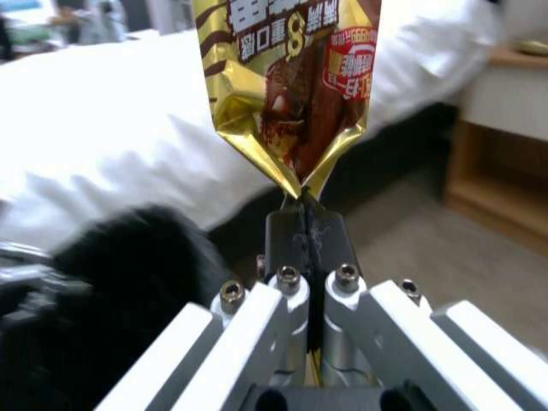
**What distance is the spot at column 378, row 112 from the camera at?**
About 750 mm.

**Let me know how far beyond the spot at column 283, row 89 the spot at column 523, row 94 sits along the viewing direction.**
About 657 mm.

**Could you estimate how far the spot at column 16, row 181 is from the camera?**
About 401 mm.

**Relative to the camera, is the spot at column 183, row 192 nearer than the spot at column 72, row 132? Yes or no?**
No.

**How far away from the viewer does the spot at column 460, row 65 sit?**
About 798 mm.

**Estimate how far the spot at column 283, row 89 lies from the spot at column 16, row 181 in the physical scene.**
About 470 mm.

